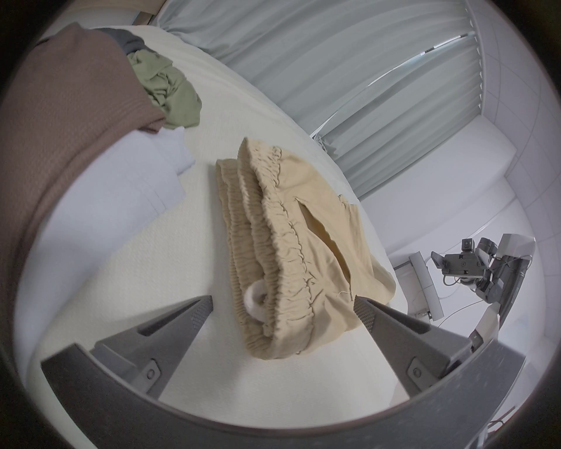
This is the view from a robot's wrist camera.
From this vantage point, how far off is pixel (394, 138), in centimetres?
126 centimetres
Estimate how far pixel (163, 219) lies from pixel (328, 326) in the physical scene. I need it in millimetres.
124 millimetres
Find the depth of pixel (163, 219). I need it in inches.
3 inches
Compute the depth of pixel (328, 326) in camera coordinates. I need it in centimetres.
8 centimetres
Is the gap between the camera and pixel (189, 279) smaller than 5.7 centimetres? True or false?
False
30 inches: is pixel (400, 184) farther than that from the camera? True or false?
True
